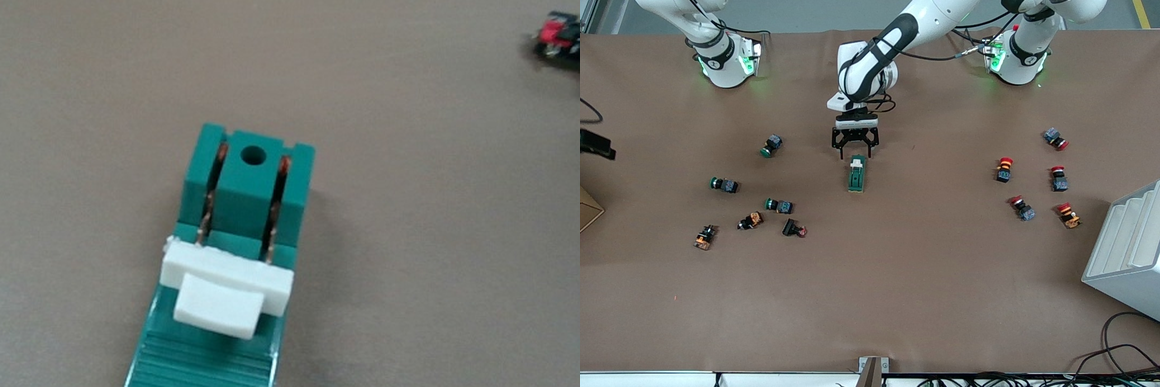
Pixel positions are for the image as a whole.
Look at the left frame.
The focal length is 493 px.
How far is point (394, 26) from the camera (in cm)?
29.4
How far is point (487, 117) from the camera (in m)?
0.26
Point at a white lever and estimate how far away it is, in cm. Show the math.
Pixel: (222, 291)
Edges: (161, 275), (285, 308)
Span in pixels = √((285 − 161)² + (308 − 275)²) = 128 px
True span ≈ 3.7 cm
Depth = focal length × true span ÷ span in pixels = 493 × 3.7 ÷ 128 = 14.3 cm
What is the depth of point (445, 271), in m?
0.21
